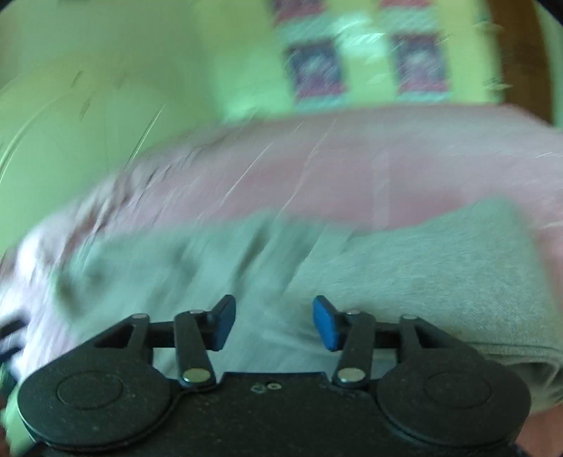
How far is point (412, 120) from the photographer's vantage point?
774 millimetres

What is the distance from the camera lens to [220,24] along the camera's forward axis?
144.9 cm

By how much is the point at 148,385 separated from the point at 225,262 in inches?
10.31

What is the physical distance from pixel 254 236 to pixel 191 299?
11.4cm

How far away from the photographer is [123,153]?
3.489 ft

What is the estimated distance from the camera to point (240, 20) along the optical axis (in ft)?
4.630

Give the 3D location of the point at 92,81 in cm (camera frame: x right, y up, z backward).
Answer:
(-84.4, 73.4, -82.4)

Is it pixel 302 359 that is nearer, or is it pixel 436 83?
pixel 302 359

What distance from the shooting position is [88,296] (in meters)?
0.300

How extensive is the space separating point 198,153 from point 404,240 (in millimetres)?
931

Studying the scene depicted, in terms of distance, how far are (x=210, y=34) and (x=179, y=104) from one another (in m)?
0.741

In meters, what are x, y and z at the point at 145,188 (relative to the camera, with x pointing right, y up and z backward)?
(-0.427, 0.170, -0.778)

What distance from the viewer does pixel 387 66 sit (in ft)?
4.539

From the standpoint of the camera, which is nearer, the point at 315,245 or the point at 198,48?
the point at 315,245

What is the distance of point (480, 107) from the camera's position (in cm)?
87.5

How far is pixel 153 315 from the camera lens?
25.5cm

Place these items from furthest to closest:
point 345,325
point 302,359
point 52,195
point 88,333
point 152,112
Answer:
point 152,112 → point 52,195 → point 88,333 → point 302,359 → point 345,325

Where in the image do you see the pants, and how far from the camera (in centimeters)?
(405, 267), 22.2 centimeters
